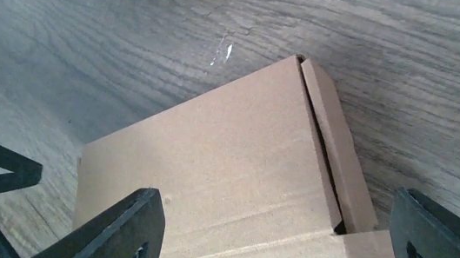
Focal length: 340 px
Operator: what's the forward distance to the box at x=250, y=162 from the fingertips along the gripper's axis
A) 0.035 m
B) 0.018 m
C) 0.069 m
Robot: C) 0.069 m
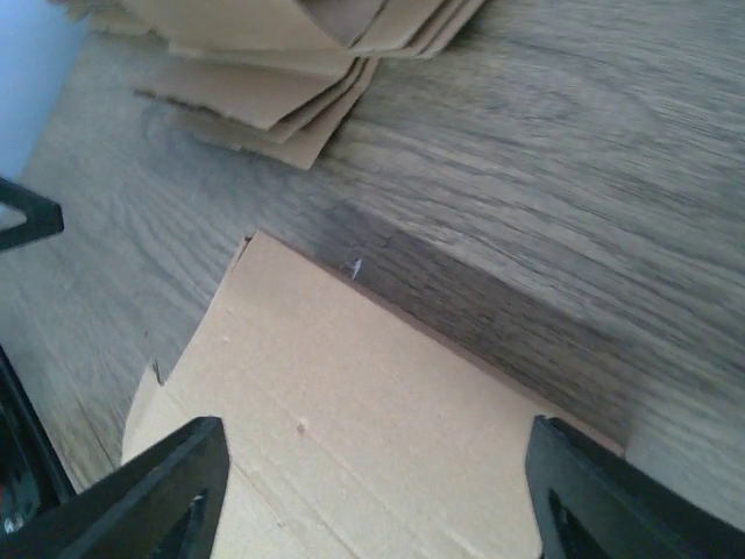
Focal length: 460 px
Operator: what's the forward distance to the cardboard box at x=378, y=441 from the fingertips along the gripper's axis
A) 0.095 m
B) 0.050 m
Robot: B) 0.050 m
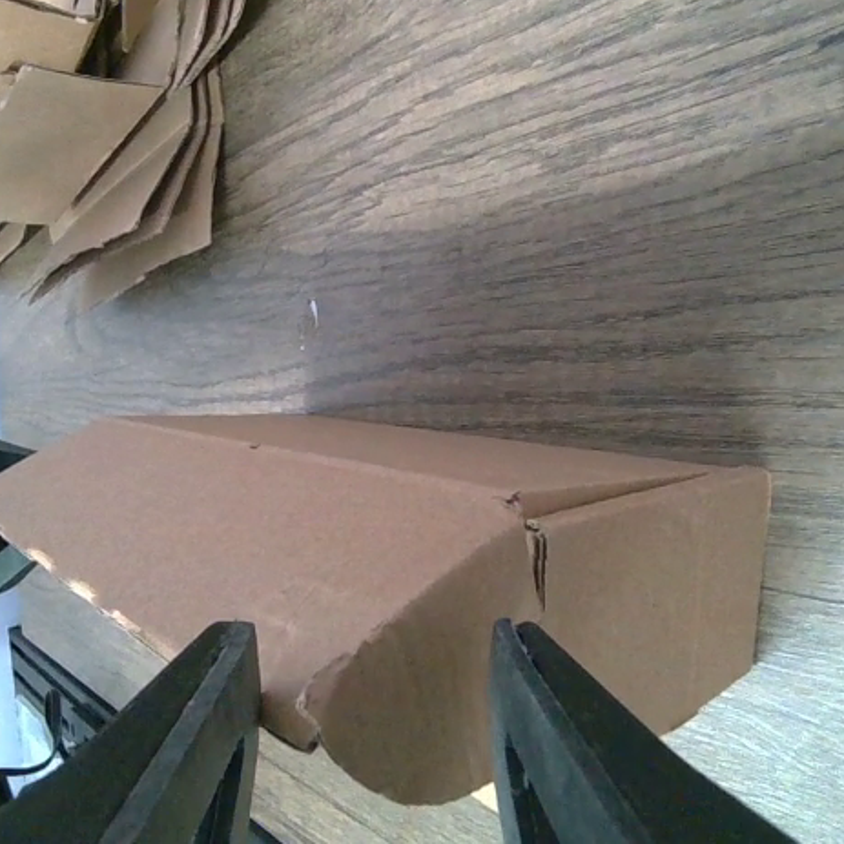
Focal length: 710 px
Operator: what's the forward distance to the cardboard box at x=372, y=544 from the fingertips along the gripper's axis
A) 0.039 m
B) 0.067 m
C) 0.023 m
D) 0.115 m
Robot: C) 0.023 m
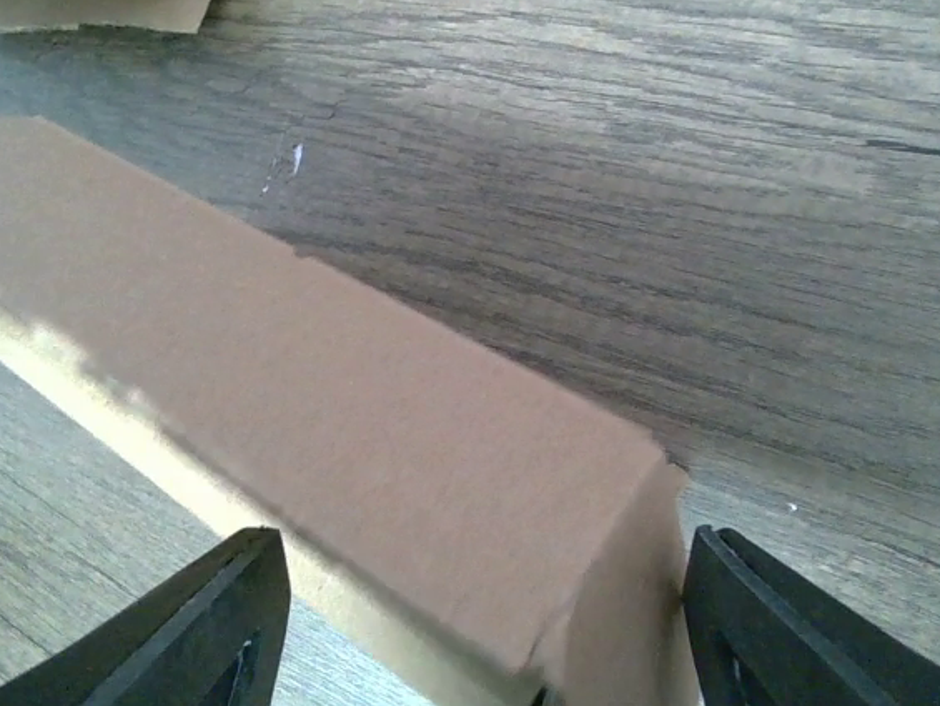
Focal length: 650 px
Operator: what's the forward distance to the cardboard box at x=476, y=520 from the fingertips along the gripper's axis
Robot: 0.009 m.
